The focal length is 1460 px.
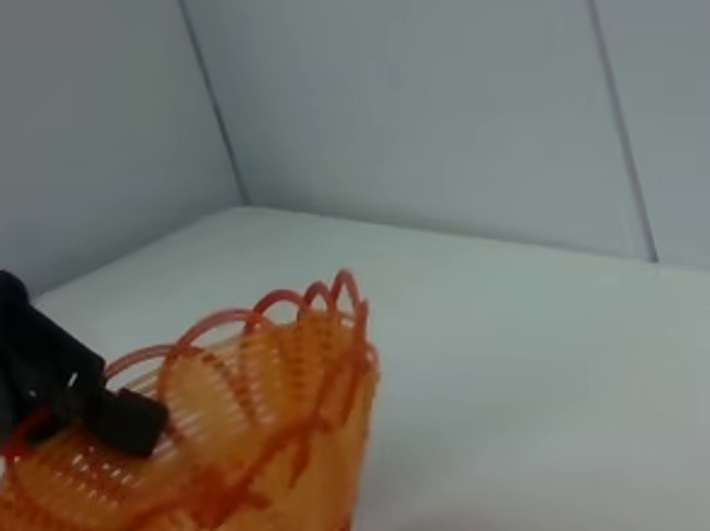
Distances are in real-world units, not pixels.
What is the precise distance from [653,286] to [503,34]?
0.442ft

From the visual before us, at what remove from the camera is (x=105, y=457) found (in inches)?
18.99

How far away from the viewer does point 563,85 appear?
660 millimetres

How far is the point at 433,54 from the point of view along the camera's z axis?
0.729 m

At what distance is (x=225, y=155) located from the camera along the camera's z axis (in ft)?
3.210

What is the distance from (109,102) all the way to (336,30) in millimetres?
203

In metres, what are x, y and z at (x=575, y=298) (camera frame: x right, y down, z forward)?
(0.100, 0.015, 0.665)

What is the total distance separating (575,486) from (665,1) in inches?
7.87

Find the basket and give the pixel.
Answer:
(191,500)

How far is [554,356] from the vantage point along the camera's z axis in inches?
24.20

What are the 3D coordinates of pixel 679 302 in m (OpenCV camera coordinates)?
(0.138, 0.016, 0.626)

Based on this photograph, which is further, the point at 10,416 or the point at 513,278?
the point at 513,278

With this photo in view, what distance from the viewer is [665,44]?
0.594 m

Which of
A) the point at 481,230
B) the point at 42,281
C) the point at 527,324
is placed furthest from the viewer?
the point at 42,281

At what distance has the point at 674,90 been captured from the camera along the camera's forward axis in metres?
0.602

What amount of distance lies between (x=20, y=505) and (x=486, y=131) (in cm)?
34.0

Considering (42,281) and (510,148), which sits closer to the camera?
(510,148)

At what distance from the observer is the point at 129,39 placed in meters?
0.931
